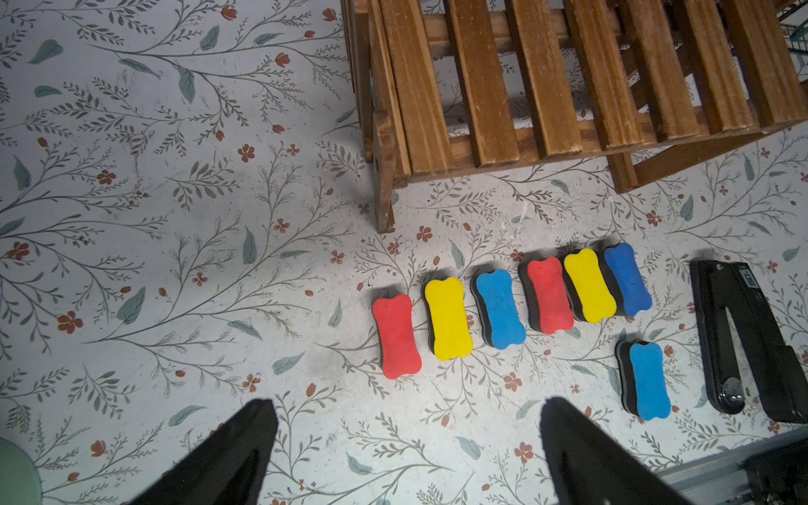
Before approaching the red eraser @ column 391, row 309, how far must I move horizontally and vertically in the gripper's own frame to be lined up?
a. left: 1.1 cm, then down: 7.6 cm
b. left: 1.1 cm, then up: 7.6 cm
a
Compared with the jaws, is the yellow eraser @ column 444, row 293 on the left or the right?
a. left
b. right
b
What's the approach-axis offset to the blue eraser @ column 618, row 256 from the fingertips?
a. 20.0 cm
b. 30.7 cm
a
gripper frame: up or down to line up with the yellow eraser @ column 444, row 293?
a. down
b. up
a
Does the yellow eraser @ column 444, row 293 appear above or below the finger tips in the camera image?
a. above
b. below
a
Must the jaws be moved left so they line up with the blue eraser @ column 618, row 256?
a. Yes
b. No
b
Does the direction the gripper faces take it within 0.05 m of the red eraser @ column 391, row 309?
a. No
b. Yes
a
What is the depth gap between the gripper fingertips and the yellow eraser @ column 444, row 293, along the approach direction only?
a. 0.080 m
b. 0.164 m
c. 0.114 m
b
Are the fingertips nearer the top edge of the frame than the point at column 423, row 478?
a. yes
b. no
a
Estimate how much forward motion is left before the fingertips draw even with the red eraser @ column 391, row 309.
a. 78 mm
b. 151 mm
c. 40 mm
b
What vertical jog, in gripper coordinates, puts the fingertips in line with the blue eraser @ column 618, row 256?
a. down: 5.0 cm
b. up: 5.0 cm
a
